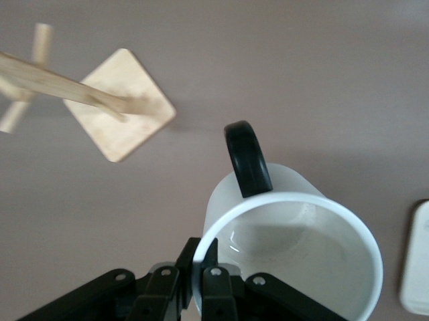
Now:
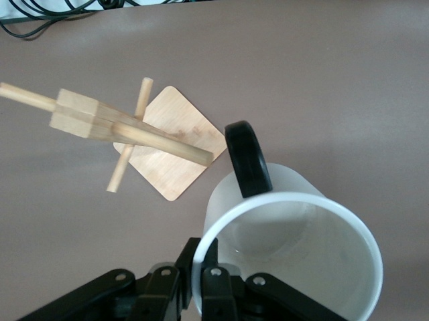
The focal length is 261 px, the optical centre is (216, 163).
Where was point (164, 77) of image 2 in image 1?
[120, 39]
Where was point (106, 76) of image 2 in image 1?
[64, 31]
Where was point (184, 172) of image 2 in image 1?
[128, 135]
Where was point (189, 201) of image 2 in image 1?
[131, 165]
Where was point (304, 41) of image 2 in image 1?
[267, 16]
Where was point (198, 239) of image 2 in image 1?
on the gripper
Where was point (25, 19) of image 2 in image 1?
out of view
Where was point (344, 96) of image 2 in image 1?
[300, 79]
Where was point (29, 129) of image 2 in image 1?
out of view
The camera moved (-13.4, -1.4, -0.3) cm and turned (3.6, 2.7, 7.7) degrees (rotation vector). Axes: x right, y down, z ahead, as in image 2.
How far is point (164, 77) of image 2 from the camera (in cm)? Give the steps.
Match in image 1: (120, 39)
Lens distortion: small
Without the rotation = (120, 39) rotated by (-3.6, -2.7, -7.7) degrees = (94, 71)
Shift in x = 94 - 164 = -70 px
Pixels from centre = 94 - 216 = -122 px
Depth = (focal length * move right - pixels from centre * move ahead) / shift = (261 * (-13.4) - (-122) * (-0.3)) / (-70) = (-3497.4 - 36.6) / (-70) = -3534 / (-70) = 50.5 cm
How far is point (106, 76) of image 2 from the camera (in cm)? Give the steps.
Match in image 1: (64, 31)
Lens distortion: small
Without the rotation = (64, 31) rotated by (-3.6, -2.7, -7.7) degrees = (36, 69)
Shift in x = 36 - 106 = -70 px
Pixels from centre = 36 - 216 = -180 px
Depth = (focal length * move right - pixels from centre * move ahead) / shift = (261 * (-13.4) - (-180) * (-0.3)) / (-70) = (-3497.4 - 54) / (-70) = -3551.4 / (-70) = 50.7 cm
